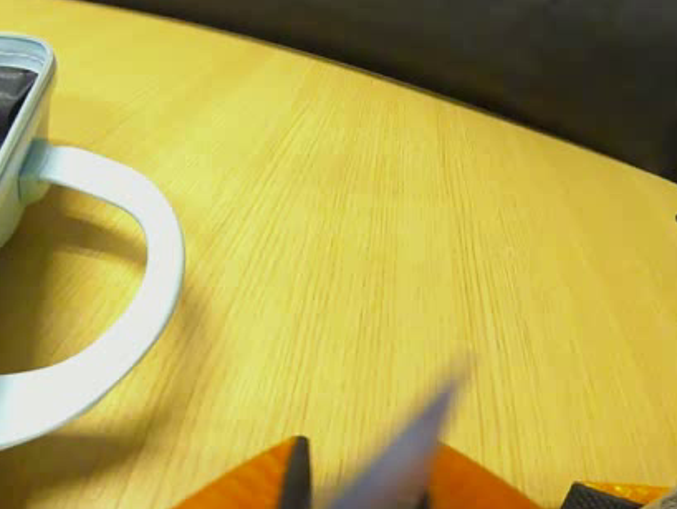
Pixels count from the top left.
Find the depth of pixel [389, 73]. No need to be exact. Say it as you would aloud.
five hundred twenty-eight millimetres
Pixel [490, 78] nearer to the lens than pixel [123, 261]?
no
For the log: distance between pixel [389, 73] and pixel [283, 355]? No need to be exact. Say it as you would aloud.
four hundred seventeen millimetres
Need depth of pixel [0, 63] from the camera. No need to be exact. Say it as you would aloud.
two hundred fifteen millimetres
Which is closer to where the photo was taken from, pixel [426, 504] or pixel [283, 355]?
pixel [426, 504]
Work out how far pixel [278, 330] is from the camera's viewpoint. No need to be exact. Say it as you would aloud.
two hundred twenty-five millimetres
